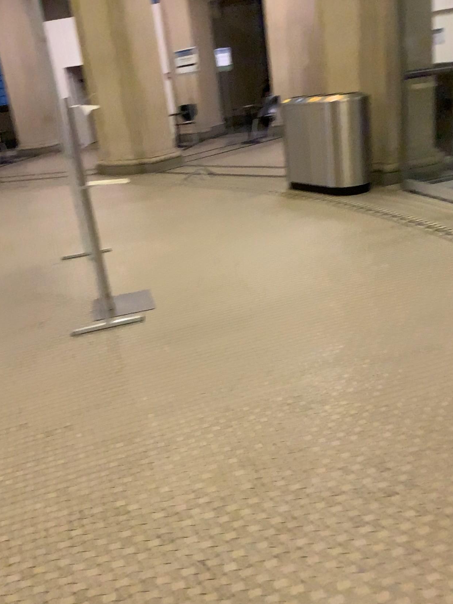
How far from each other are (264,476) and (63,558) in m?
0.72

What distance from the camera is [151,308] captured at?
3.81 m

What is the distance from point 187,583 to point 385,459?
0.83 metres

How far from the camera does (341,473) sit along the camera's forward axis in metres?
2.09

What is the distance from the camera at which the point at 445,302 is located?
132 inches

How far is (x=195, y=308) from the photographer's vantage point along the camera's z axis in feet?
12.2

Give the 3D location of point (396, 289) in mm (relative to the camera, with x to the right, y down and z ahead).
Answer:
(1066, -81, 3638)

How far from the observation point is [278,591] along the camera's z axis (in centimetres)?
167

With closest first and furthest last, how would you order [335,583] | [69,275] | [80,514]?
[335,583] < [80,514] < [69,275]

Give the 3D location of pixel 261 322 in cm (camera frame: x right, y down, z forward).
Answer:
(21, 12, 341)

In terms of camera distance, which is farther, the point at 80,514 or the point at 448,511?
the point at 80,514

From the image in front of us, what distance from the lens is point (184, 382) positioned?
286 cm

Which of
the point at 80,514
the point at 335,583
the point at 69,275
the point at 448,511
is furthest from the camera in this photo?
the point at 69,275

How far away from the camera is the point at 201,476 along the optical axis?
85.6 inches

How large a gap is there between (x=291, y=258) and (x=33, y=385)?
7.20 ft

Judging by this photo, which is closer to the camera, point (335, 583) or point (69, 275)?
point (335, 583)

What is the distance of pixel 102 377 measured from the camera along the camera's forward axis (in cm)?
301

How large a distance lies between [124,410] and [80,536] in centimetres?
77

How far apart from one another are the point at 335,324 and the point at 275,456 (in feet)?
3.94

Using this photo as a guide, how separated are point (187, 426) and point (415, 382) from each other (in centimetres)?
102

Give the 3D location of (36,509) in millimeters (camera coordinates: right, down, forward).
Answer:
(-677, 736, 2126)

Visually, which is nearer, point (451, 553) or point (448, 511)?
point (451, 553)

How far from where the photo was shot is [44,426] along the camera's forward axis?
2632 millimetres
